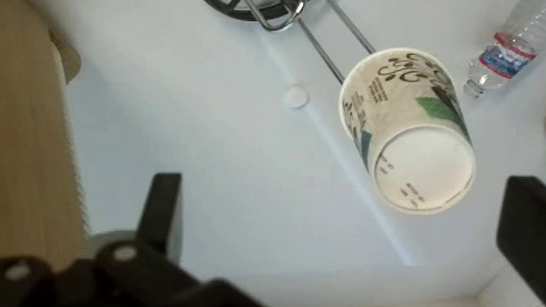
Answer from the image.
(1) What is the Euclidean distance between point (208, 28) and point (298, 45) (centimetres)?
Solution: That's roughly 12.0 centimetres.
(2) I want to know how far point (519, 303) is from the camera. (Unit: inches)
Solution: Point (519, 303) sits about 52.9 inches away.
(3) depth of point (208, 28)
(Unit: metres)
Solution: I'd estimate 0.655 metres.
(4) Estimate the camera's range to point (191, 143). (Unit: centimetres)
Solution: About 77.2 centimetres.
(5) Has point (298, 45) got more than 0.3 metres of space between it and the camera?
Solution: Yes.
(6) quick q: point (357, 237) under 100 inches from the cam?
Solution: Yes.
